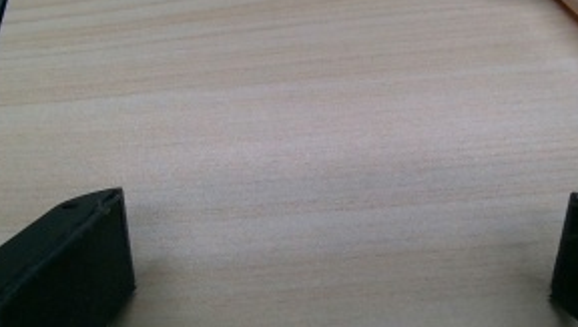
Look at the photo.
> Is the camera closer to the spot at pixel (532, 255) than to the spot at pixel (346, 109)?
Yes.
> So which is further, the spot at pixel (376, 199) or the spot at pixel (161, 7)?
The spot at pixel (161, 7).
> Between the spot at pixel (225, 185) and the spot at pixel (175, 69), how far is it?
4.2 cm.
